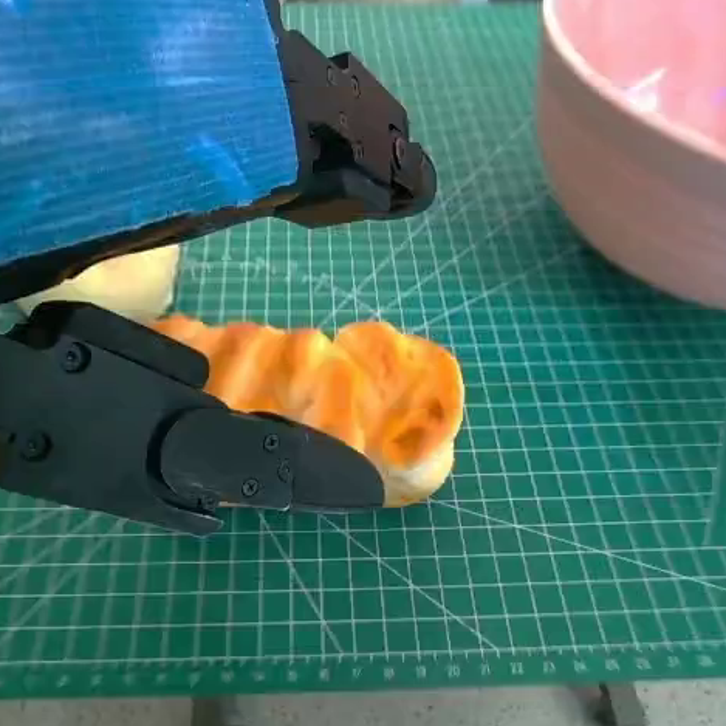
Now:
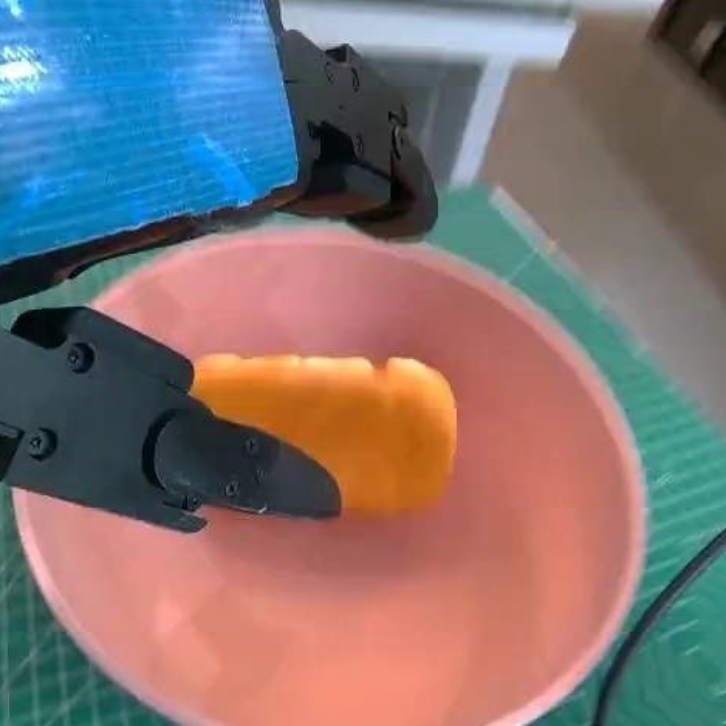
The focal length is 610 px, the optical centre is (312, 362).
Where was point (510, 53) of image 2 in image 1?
out of view
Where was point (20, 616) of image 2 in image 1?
[441, 234]
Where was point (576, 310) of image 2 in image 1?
out of view
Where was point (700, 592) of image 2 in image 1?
out of view
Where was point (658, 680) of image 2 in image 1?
out of view
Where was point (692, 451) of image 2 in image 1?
out of view
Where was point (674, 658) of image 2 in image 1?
out of view
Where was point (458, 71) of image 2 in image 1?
out of view
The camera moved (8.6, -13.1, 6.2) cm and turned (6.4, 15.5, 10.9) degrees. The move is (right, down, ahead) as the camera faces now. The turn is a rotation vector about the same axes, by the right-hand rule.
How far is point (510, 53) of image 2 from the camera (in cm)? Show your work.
Same point in image 1: out of view, so can't triangulate
Depth by eye ~ 90.1 cm
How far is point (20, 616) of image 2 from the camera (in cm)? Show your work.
Same point in image 1: (441, 234)
Lens distortion: small
Corrected for the turn = (441, 234) rotated by (-6.4, -15.5, -10.9) degrees = (255, 299)
Disparity in y = 299 - 616 = -317 px
Pixels from centre = 299 - 362 = -63 px
Depth = (focal length * move down - pixels from centre * move ahead) / disparity = (610 * (-13.1) - (-63) * 6.2) / (-317) = (-7991 - (-390.6)) / (-317) = -7600.4 / (-317) = 24.0 cm
